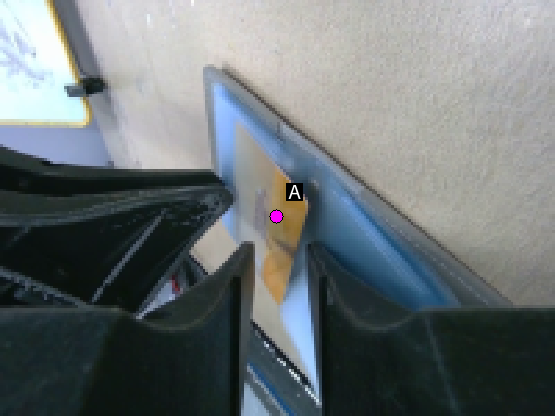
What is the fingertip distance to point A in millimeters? Around 14 mm, I'd say.
